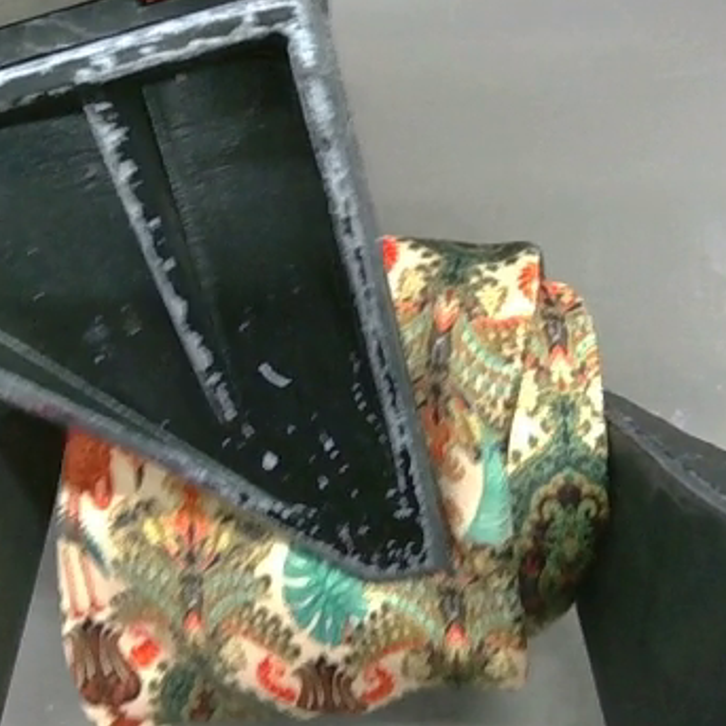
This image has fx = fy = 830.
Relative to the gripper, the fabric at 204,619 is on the left.
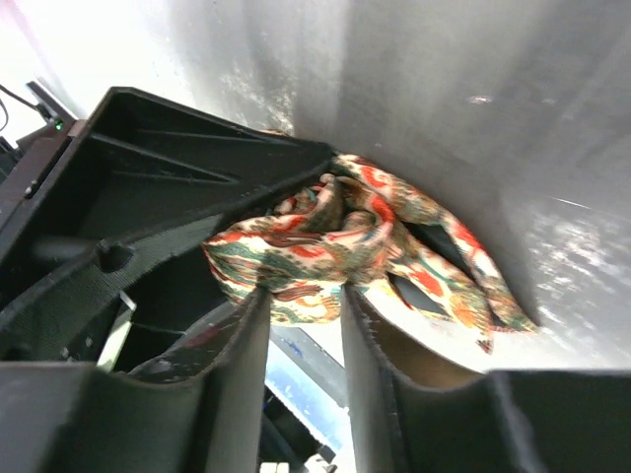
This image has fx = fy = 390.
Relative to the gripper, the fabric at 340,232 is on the right.
